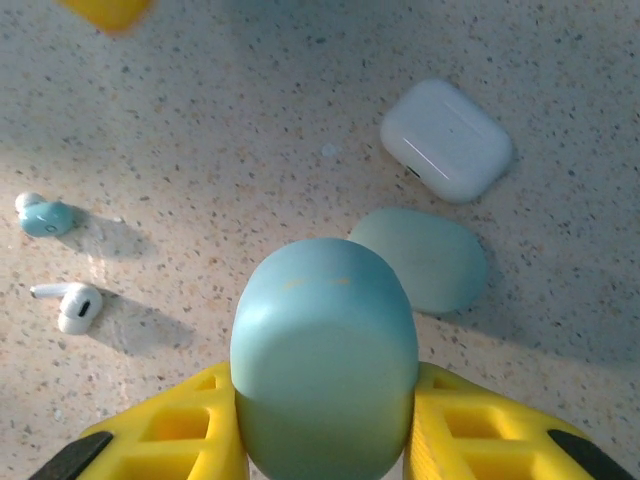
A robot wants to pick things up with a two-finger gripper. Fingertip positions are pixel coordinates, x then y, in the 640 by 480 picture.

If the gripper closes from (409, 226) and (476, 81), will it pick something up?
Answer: Yes

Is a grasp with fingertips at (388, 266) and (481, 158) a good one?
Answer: No

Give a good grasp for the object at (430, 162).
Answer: [[395, 193], [483, 107]]

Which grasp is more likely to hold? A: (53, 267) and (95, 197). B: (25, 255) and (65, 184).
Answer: B

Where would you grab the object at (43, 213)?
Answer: [[4, 269], [83, 168]]

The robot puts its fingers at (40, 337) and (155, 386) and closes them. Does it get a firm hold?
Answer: No

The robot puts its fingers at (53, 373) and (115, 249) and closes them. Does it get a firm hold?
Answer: Yes

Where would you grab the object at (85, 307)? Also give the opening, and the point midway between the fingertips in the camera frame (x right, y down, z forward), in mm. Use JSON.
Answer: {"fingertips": [[42, 311], [127, 302]], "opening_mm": 39, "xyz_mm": [-108, 29, 178]}

